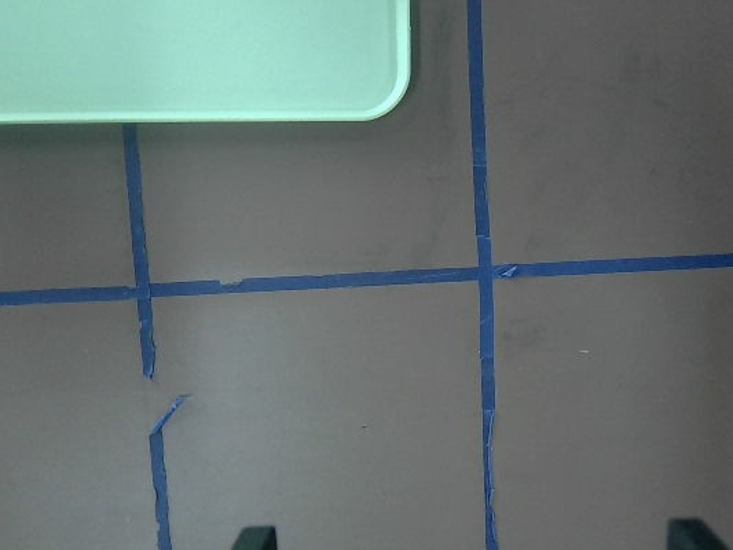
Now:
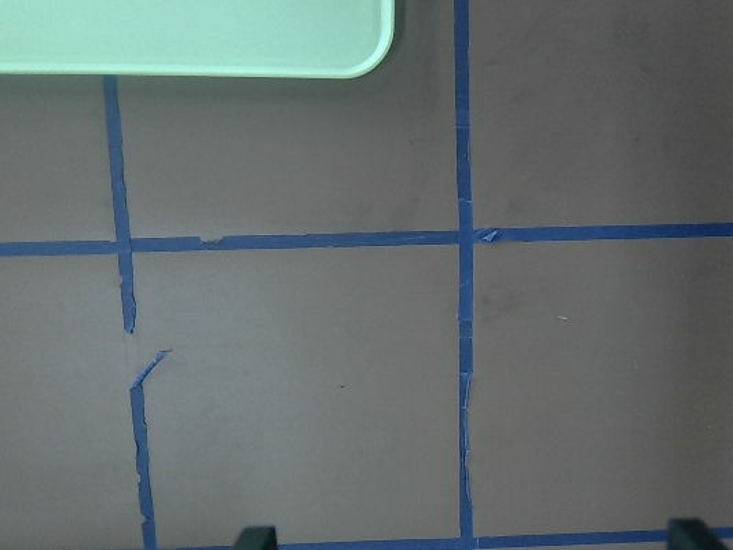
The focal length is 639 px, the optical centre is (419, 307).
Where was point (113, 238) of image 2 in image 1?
[133, 284]
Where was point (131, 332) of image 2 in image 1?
[150, 377]
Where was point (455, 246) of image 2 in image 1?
[475, 283]
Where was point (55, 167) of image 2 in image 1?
[75, 214]
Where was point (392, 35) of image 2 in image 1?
[408, 77]
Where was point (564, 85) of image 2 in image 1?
[579, 122]
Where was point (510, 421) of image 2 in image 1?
[535, 458]
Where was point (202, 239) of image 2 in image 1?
[222, 283]
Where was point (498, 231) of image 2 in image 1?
[517, 267]
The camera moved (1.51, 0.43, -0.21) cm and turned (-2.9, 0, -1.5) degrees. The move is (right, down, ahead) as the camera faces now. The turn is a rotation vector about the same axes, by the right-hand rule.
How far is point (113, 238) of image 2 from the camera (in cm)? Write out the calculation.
In image 1: (133, 284)
Lens distortion: small
Without the rotation = (133, 284) rotated by (2.9, 0, 1.5) degrees = (133, 244)
Shift in x = 133 - 113 = 20 px
Pixels from centre = 133 - 419 = -286 px
Depth = (focal length × move right - pixels from centre × move ahead) / shift = (639 × 1.51 - (-286) × (-0.21)) / 20 = (964.89 - 60.06) / 20 = 904.83 / 20 = 45.2 cm
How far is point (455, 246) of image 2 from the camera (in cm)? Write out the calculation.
In image 1: (475, 283)
Lens distortion: small
Without the rotation = (475, 283) rotated by (2.9, 0, 1.5) degrees = (476, 252)
Shift in x = 476 - 455 = 21 px
Pixels from centre = 476 - 419 = 57 px
Depth = (focal length × move right - pixels from centre × move ahead) / shift = (639 × 1.51 - 57 × (-0.21)) / 21 = (964.89 - (-11.97)) / 21 = 976.86 / 21 = 46.5 cm
